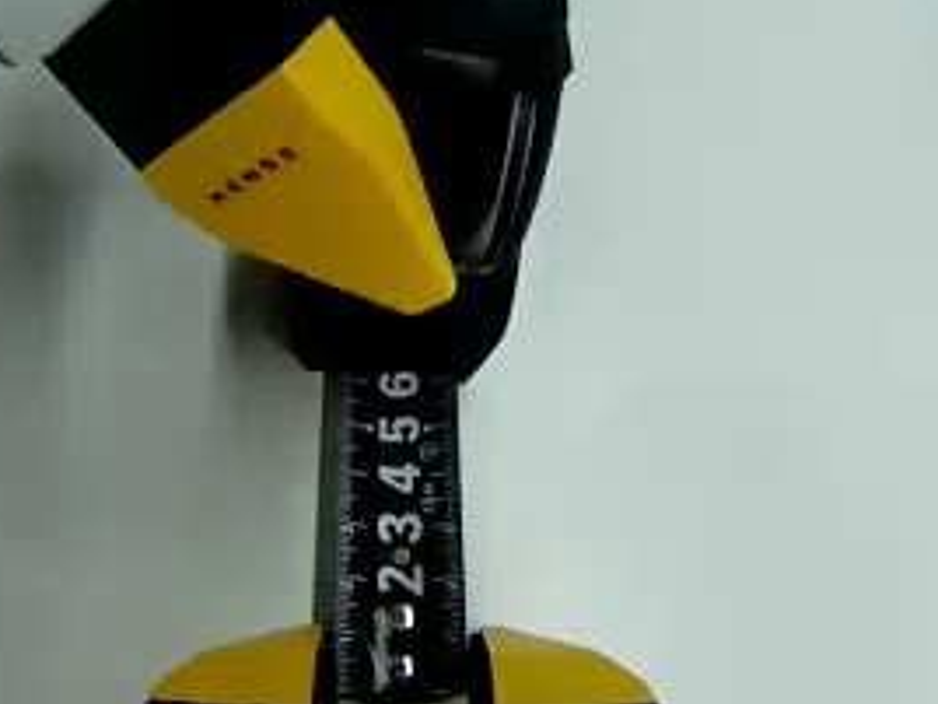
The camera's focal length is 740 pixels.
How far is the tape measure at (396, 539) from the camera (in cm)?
12.9
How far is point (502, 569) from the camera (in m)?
0.139
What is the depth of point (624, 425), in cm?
15.9
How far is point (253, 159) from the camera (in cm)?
8.9
